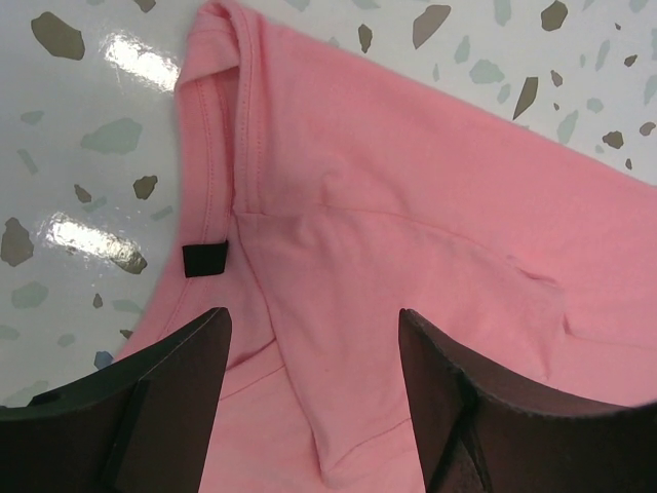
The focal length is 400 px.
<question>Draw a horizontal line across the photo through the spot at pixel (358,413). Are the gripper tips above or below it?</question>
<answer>The gripper tips appear above the spot at pixel (358,413) in the photo.</answer>
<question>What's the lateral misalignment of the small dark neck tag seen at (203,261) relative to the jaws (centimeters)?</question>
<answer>Close to 5.5 cm to the left.</answer>
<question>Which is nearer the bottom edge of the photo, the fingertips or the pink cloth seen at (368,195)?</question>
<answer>The fingertips are nearer the bottom of the photo than the pink cloth seen at (368,195).</answer>
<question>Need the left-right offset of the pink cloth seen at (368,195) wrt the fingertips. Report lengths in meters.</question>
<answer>Estimate: 0.026 m to the right.</answer>
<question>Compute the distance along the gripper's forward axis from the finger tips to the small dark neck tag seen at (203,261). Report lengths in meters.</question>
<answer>Close to 0.044 m.</answer>
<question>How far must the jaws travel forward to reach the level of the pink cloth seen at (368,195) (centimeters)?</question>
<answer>The pink cloth seen at (368,195): 8.2 cm.</answer>
